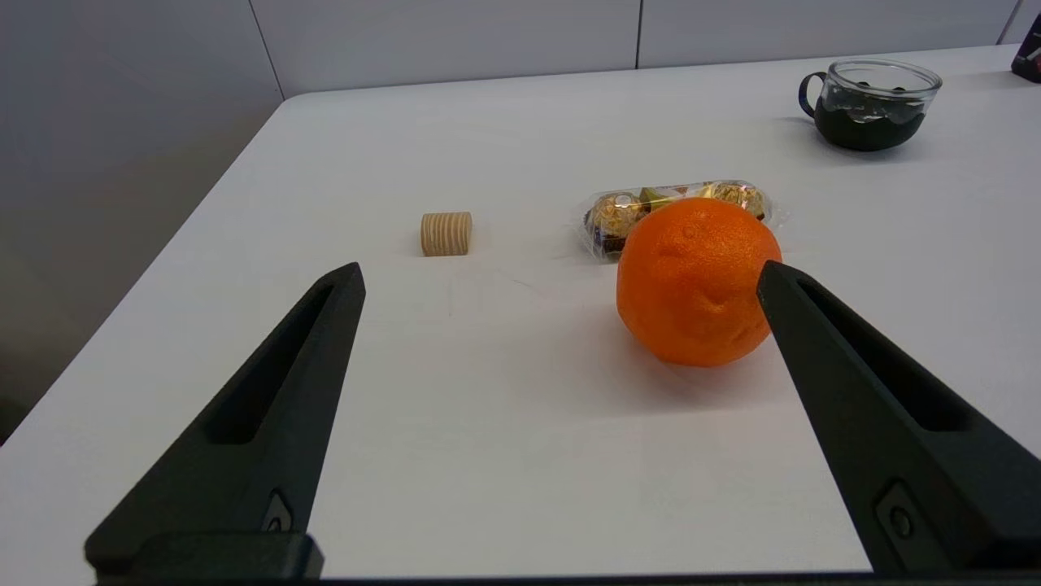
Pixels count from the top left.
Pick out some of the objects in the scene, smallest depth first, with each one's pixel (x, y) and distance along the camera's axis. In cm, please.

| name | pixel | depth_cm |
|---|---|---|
| black object | [933, 491] | 6.9 |
| orange fruit | [689, 271] | 21.5 |
| wrapped candy package | [607, 218] | 31.8 |
| small wooden cylinder | [444, 233] | 34.0 |
| glass cup | [863, 104] | 38.7 |
| black object | [853, 120] | 39.5 |

